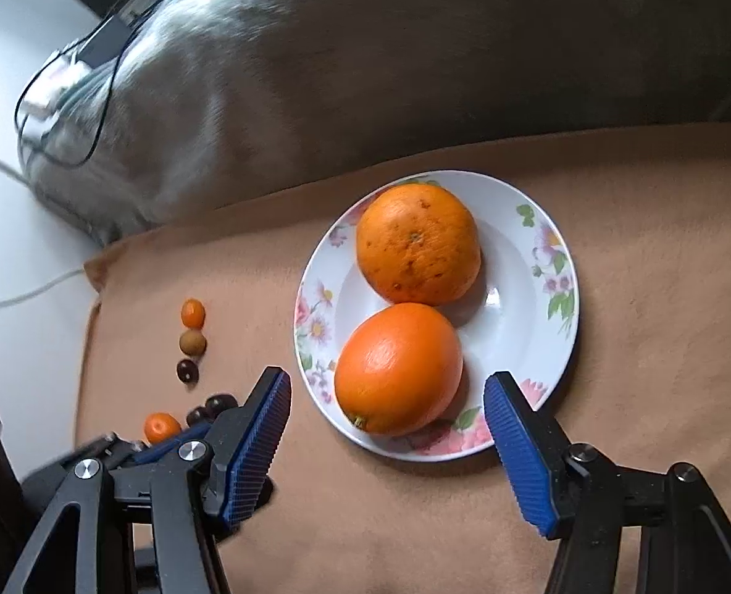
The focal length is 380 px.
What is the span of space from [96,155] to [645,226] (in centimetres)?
44.5

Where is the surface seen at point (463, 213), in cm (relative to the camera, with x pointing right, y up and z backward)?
(5.4, 4.6, -20.2)

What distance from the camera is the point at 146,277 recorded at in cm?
42.3

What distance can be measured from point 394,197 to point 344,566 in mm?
245

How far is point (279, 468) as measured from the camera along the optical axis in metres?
0.264

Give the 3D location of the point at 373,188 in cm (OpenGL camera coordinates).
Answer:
(0.6, 8.4, -28.5)

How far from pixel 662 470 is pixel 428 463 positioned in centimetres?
14.3

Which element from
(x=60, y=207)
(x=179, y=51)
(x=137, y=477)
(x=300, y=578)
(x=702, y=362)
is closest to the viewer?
(x=137, y=477)

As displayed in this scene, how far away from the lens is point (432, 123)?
23.3 centimetres

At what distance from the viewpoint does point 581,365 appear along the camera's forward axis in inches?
7.50

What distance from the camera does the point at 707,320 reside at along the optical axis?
0.512ft

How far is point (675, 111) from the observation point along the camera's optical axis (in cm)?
16.9

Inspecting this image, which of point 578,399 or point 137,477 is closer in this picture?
point 137,477

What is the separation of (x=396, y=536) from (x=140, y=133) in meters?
0.354

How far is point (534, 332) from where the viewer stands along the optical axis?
0.642 ft

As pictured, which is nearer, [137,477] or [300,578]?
[137,477]

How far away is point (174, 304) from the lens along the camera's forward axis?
380mm
